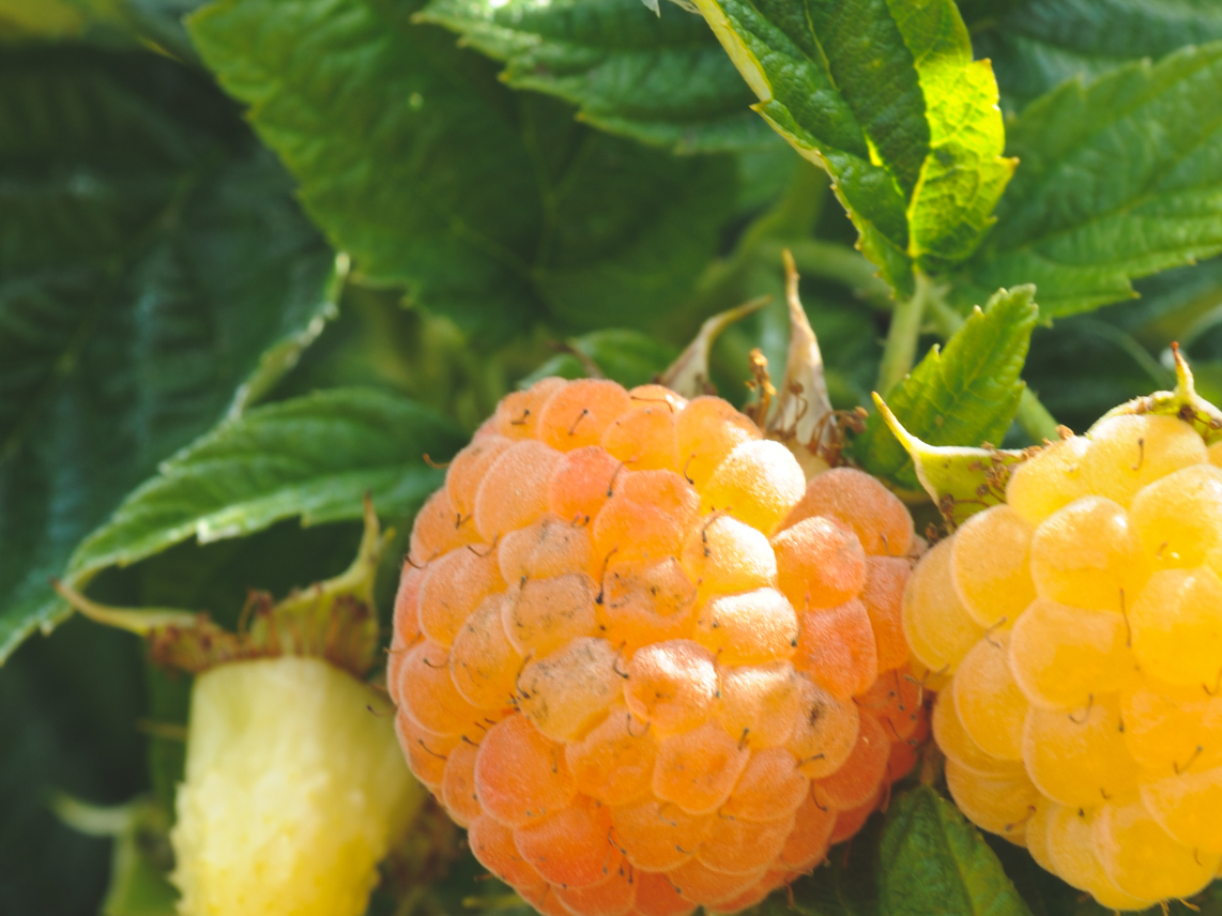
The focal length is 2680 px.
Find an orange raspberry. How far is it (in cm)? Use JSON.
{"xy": [653, 654], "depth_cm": 9.3}
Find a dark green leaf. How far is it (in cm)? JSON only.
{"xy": [418, 118], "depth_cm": 12.0}
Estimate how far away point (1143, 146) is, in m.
0.11
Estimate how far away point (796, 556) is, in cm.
9.5
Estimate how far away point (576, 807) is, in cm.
9.5
